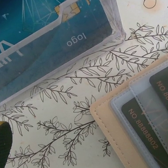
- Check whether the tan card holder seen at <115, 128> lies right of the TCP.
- Yes
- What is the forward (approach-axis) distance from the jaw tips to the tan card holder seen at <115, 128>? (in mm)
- About 10 mm
